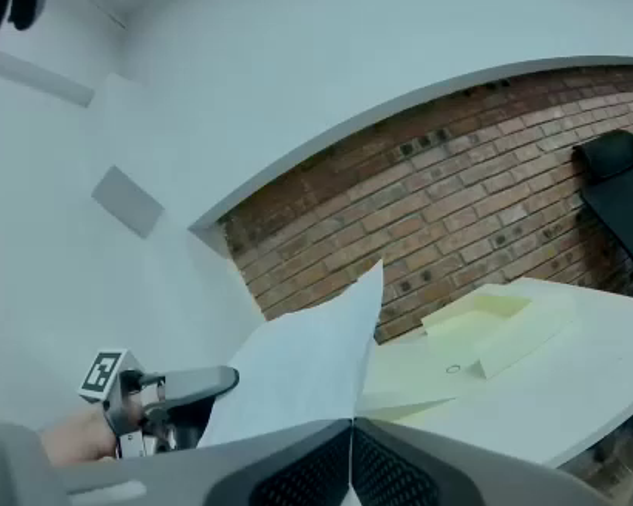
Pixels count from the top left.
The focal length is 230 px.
<question>Tell me how far into the scene the point at x=533, y=404 sits, measured from the camera.</question>
<answer>About 18.0 centimeters.</answer>
<question>Estimate the camera's range to the point at x=514, y=429.</question>
<answer>About 16.6 centimeters.</answer>
<question>Is the point at x=247, y=216 more than 200 centimeters from where the picture was taken? Write 1 for yes and 0 for no.</question>
<answer>0</answer>
<question>Say the depth of the point at x=488, y=307.</question>
<answer>About 51.6 centimeters.</answer>
<question>Give me the range from the camera to the point at x=484, y=230.</question>
<answer>About 65.9 centimeters.</answer>
<question>From this vantage point, how far off is the point at x=525, y=286?</question>
<answer>About 52.9 centimeters.</answer>
<question>How far are the point at x=514, y=429 and the point at x=533, y=404 from each other?</question>
<answer>About 4.9 centimeters.</answer>
